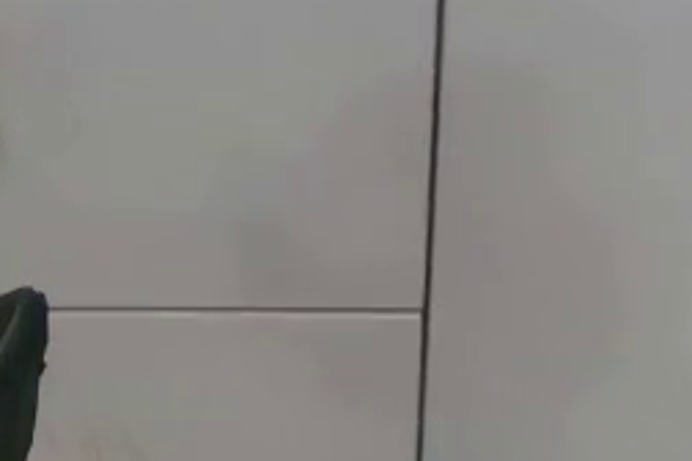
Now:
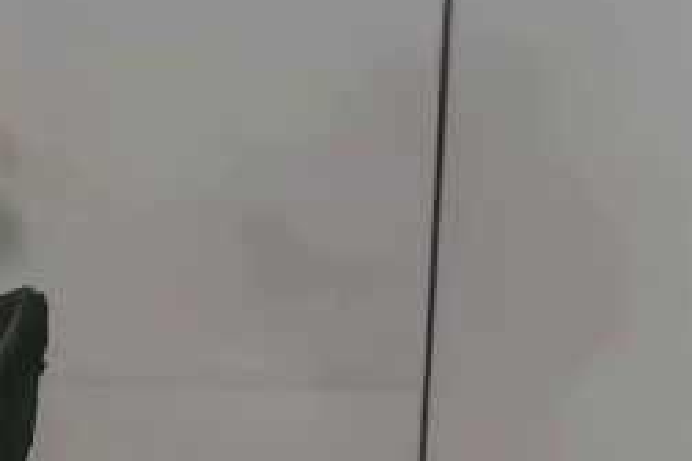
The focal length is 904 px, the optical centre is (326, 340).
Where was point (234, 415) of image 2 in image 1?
[225, 352]
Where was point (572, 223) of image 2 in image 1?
[584, 131]
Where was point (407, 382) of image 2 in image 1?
[408, 315]
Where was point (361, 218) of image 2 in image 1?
[357, 124]
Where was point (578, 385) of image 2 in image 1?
[589, 319]
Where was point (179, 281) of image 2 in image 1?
[165, 197]
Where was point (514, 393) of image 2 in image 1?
[522, 328]
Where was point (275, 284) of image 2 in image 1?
[267, 201]
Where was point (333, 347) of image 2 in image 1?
[329, 273]
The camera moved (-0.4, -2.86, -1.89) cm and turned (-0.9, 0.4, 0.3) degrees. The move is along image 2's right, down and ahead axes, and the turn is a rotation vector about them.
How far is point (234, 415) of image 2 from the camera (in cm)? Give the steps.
Match in image 1: (225, 352)
Lens distortion: small
Without the rotation = (225, 352) rotated by (0.9, -0.4, -0.3) degrees = (219, 338)
Shift in y = 338 − 415 = -77 px
Pixels from centre = 338 − 340 = -2 px
Depth = (focal length × move down − pixels from centre × move ahead) / shift = (904 × (-2.86) − (-2) × (-1.89)) / (-77) = (-2585.44 − 3.78) / (-77) = -2589.22 / (-77) = 33.6 cm
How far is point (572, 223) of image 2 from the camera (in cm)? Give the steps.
Match in image 1: (584, 131)
Lens distortion: small
Without the rotation = (584, 131) rotated by (0.9, -0.4, -0.3) degrees = (577, 115)
Shift in y = 115 − 223 = -108 px
Pixels from centre = 115 − 340 = -225 px
Depth = (focal length × move down − pixels from centre × move ahead) / shift = (904 × (-2.86) − (-225) × (-1.89)) / (-108) = (-2585.44 − 425.25) / (-108) = -3010.69 / (-108) = 27.9 cm
